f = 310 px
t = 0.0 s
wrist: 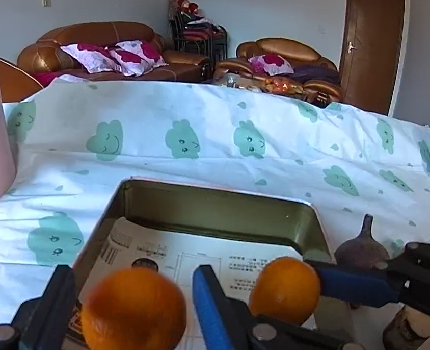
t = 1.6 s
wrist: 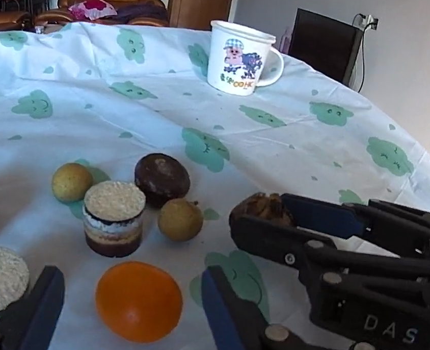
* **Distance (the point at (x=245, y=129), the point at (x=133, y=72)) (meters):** 0.19
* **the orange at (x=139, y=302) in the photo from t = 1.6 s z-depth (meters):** 0.10
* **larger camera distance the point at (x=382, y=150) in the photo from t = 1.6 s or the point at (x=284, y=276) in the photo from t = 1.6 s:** point at (x=382, y=150) in the photo from t = 1.6 s
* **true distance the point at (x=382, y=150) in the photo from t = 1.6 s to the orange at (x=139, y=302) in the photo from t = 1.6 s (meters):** 0.39
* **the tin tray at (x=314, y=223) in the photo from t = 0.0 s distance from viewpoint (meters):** 0.22
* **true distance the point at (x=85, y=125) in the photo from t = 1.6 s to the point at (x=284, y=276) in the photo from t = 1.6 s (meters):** 0.22
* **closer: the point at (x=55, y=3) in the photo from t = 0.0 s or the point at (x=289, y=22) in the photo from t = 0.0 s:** point at (x=55, y=3) in the photo from t = 0.0 s
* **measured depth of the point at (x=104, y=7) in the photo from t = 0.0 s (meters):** 2.96
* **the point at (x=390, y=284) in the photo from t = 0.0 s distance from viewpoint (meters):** 0.13
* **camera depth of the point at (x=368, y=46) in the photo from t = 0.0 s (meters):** 3.75
